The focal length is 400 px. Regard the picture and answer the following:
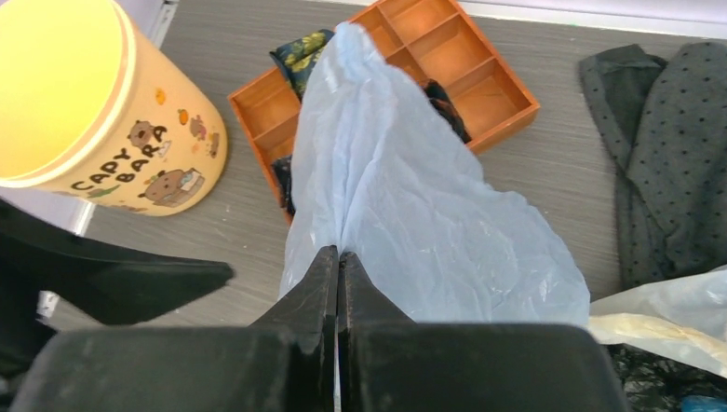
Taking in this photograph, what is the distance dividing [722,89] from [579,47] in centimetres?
17.2

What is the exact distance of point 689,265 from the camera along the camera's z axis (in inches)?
17.20

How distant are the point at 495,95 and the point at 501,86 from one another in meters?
0.014

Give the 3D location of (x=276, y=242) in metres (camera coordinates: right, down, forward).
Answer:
(-0.124, 0.053, 0.575)

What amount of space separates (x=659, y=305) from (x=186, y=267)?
1.333ft

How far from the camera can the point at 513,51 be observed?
57.4cm

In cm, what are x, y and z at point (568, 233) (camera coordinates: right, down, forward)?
(25.1, 3.4, 50.2)

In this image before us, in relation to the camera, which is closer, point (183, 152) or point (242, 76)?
point (183, 152)

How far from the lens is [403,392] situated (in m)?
0.031

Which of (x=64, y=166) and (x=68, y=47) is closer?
(x=64, y=166)

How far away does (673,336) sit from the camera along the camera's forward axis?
0.329 m

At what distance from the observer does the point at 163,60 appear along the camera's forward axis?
1.538 ft

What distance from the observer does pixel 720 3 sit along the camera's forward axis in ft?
1.682

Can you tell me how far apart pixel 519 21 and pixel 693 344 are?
452 millimetres

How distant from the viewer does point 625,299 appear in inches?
15.89

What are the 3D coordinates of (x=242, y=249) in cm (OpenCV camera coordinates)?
(-17.7, 6.3, 58.2)

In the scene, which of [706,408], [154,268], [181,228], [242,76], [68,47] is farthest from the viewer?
[242,76]

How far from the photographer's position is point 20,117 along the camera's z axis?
1.538 ft

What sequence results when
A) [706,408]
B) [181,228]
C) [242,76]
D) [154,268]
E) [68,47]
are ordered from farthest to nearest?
1. [242,76]
2. [181,228]
3. [68,47]
4. [706,408]
5. [154,268]

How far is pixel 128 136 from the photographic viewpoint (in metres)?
0.419

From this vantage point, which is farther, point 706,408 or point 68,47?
point 68,47

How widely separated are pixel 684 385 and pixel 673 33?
432 millimetres

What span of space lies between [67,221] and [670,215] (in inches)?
34.17
